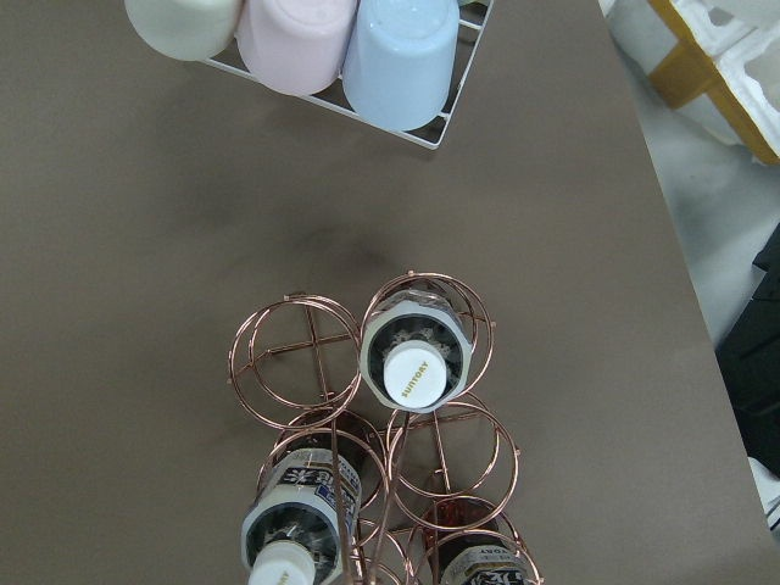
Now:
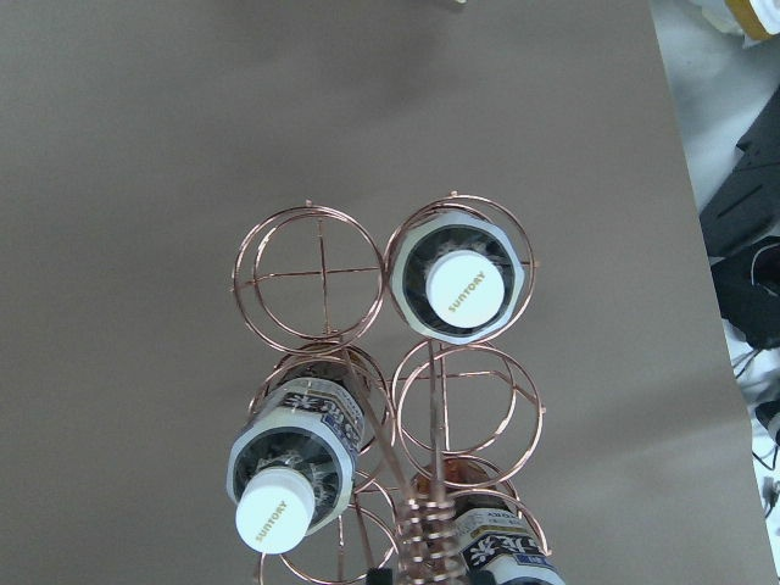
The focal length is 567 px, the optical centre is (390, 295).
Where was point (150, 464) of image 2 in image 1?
out of view
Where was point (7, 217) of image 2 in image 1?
out of view
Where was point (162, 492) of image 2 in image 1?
out of view
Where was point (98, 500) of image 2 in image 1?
out of view
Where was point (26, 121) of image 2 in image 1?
out of view
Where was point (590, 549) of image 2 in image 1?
out of view
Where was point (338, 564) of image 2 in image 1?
out of view
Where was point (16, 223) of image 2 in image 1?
out of view
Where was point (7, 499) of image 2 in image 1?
out of view
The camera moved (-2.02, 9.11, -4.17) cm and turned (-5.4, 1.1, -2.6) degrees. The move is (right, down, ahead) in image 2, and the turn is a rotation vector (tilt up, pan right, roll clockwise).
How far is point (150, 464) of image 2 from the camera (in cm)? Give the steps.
Same point in image 1: out of view, so can't triangulate
Depth ≈ 53.4 cm
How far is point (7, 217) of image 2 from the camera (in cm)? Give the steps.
Same point in image 1: out of view, so can't triangulate
Depth ≈ 51.1 cm
